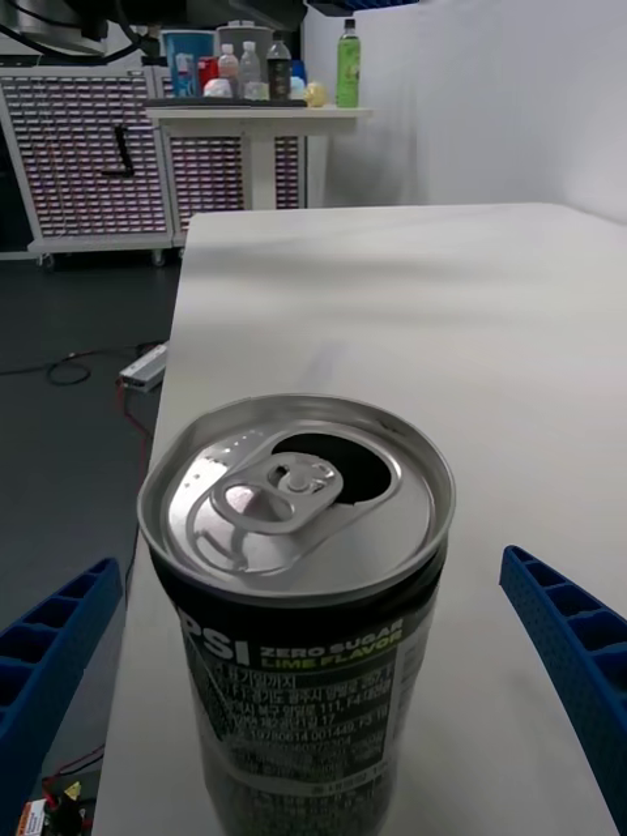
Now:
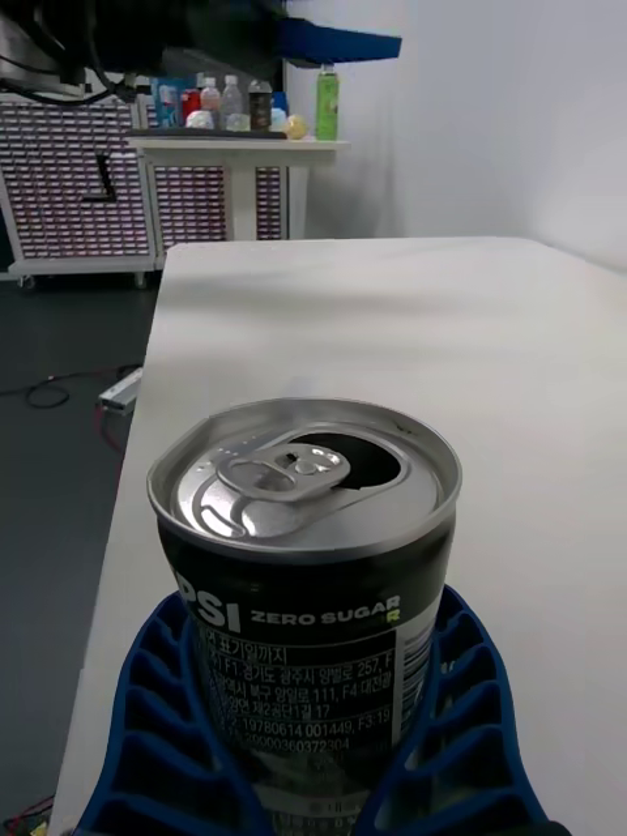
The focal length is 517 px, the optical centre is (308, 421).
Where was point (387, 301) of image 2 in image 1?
[415, 268]
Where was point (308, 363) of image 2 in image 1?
[338, 330]
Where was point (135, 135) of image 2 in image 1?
[151, 105]
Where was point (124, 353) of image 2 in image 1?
[143, 330]
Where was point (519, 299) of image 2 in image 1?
[553, 265]
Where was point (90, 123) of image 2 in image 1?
[106, 97]
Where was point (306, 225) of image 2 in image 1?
[325, 195]
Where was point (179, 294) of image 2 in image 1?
[202, 263]
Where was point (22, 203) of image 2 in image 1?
[40, 180]
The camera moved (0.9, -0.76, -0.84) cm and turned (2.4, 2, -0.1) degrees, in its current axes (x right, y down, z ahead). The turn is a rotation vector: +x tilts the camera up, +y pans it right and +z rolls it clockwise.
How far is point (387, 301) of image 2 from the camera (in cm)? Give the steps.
Match in image 1: (415, 268)
Lens distortion: small
Without the rotation = (415, 268) rotated by (-2.4, -2, 0.1) degrees = (395, 292)
Parallax in y = 292 - 301 = -9 px, too small to triangulate
Estimated depth ≈ 56.0 cm
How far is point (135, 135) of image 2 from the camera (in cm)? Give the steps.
Match in image 1: (151, 105)
Lens distortion: small
Without the rotation = (151, 105) rotated by (-2.4, -2, 0.1) degrees = (136, 130)
Parallax in y = 130 - 135 = -5 px, too small to triangulate
Estimated depth ≈ 136.1 cm
